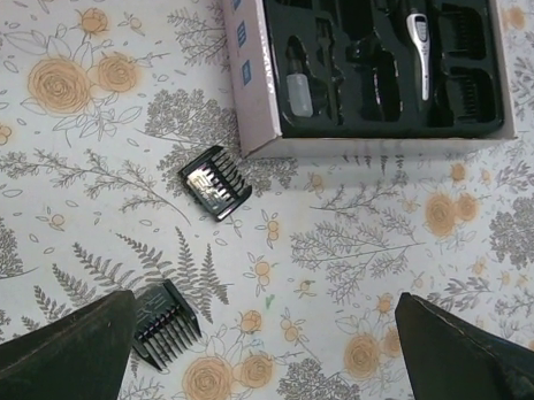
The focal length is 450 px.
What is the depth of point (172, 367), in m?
0.332
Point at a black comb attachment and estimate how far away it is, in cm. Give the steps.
Pixel: (214, 181)
Opposite edges: (197, 157), (237, 207)
Apparent span = sqrt((237 - 197)**2 + (207 - 157)**2) = 64 px
True span ~ 4.8 cm
Depth = focal length * true span / apparent span = 450 * 4.8 / 64 = 33.8 cm
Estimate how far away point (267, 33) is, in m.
0.322
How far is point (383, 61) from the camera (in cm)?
38.6
